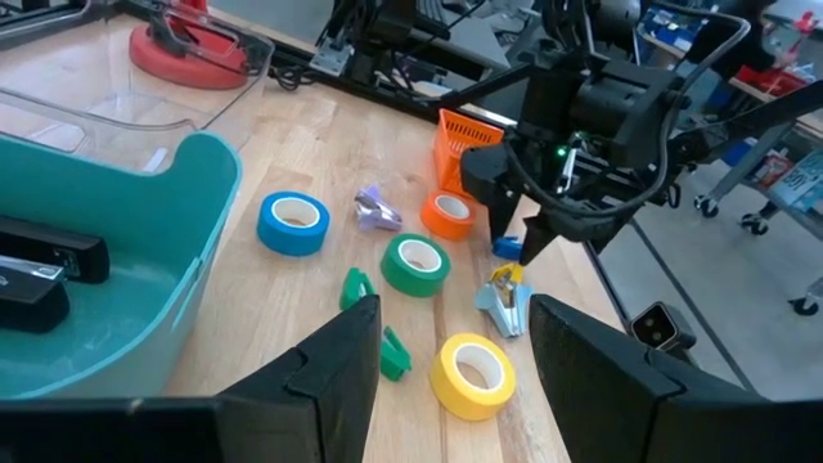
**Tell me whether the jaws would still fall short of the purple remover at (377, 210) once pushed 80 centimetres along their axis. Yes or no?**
no

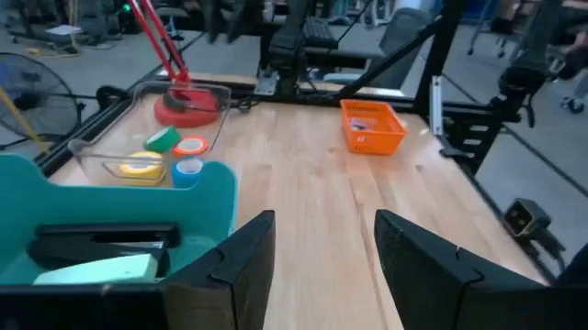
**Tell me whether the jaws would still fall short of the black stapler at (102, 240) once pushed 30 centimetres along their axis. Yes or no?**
no

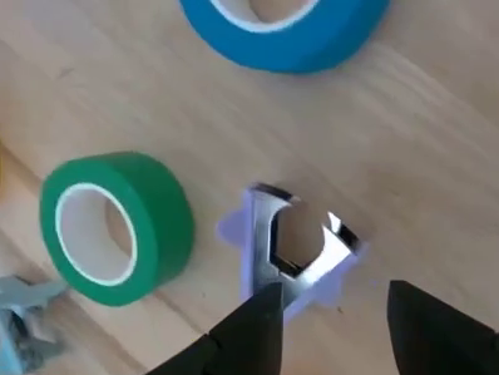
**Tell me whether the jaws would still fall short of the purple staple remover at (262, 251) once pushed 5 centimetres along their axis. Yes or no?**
no

